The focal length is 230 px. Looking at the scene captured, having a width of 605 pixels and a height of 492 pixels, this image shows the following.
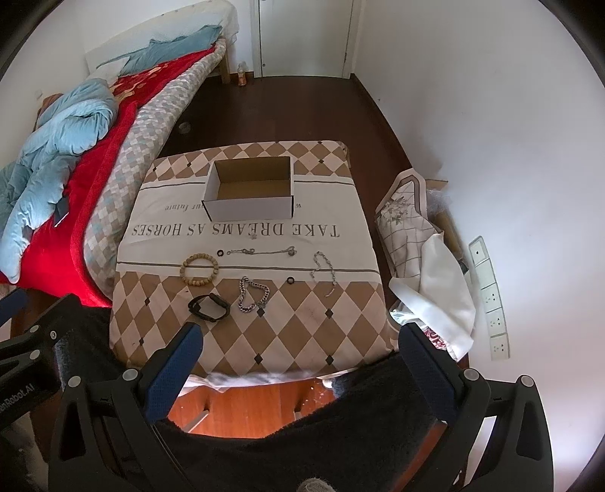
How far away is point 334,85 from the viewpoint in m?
1.709

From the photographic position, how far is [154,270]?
1.385 ft

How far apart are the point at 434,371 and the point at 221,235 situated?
45.8 cm

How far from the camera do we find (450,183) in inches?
31.90

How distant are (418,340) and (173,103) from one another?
1.169 m

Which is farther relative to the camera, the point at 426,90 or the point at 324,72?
the point at 324,72

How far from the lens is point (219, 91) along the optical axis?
1.620m

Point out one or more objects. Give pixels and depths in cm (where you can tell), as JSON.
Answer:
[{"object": "box", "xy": [249, 189], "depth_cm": 51.8}, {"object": "chain bracelet", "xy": [252, 295]}]

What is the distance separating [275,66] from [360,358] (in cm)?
239.2

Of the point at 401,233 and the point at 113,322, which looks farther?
the point at 401,233

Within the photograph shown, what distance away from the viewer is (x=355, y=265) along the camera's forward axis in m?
0.448

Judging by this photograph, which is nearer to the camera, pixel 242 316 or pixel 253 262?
pixel 242 316

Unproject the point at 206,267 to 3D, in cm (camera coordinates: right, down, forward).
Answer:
(-18.5, 2.0, 43.3)

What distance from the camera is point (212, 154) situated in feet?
1.881

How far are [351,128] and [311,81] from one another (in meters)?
0.872

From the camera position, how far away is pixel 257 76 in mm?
1745

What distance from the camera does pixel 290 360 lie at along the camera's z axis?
1.205 feet

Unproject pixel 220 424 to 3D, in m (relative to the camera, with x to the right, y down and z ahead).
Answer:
(-0.286, 0.596, 0.642)
